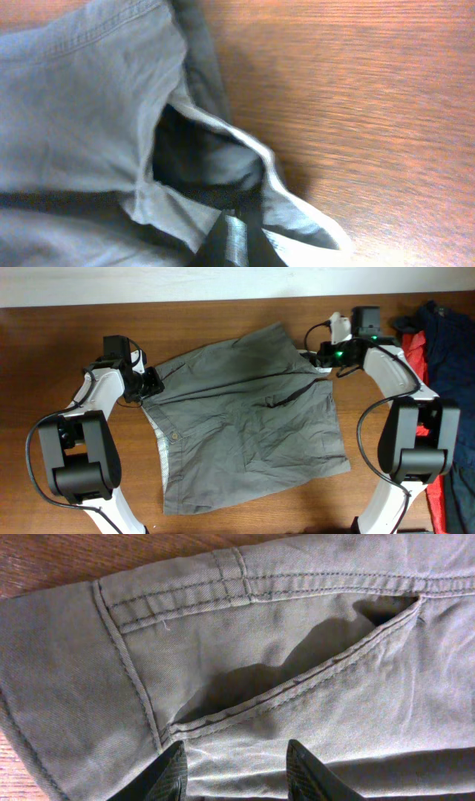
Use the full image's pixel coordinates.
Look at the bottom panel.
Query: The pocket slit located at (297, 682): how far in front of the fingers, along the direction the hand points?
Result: 2.1 centimetres.
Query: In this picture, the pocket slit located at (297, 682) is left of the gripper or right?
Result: Right.
